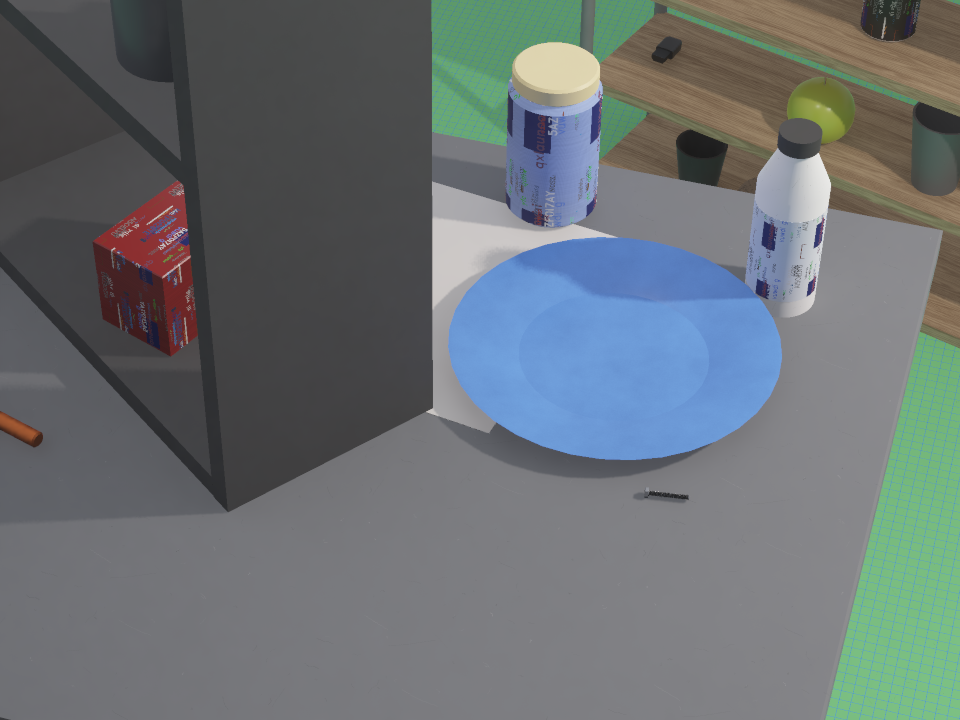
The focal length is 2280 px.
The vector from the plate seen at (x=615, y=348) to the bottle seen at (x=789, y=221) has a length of fifteen centimetres.
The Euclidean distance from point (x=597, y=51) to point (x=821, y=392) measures one hundred seventy-five centimetres.
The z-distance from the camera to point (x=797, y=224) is one hundred sixty centimetres.
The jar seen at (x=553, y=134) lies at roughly one hundred sixty-six centimetres from the camera.
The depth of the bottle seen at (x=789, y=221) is one hundred sixty centimetres.
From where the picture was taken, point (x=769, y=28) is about two hundred seventy-two centimetres away.
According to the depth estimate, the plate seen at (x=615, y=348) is one hundred sixty-two centimetres from the camera.
